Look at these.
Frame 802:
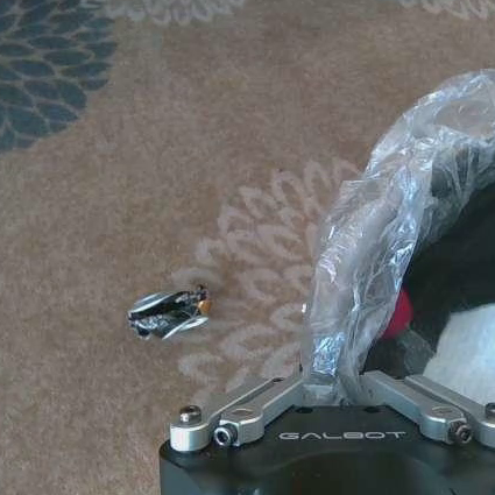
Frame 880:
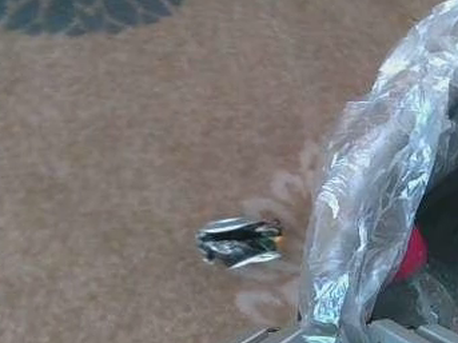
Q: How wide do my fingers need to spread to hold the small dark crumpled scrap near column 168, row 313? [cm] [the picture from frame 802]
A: ~4.2 centimeters
